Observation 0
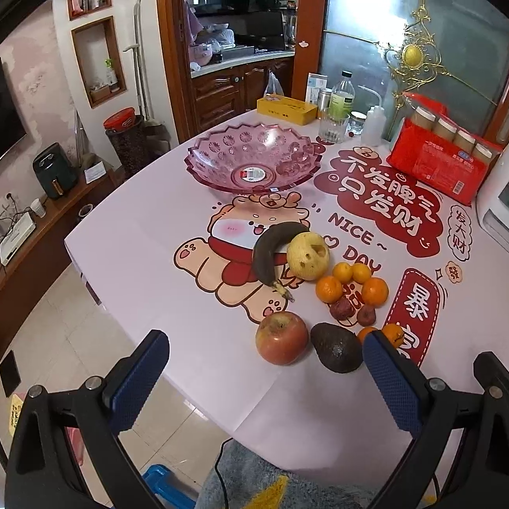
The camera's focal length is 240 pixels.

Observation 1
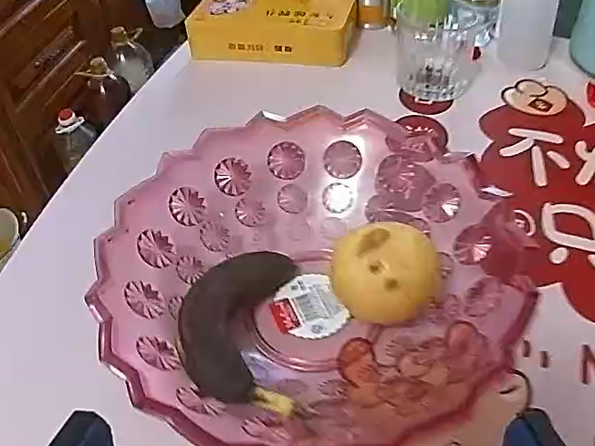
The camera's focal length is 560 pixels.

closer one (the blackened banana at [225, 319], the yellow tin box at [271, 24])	The blackened banana
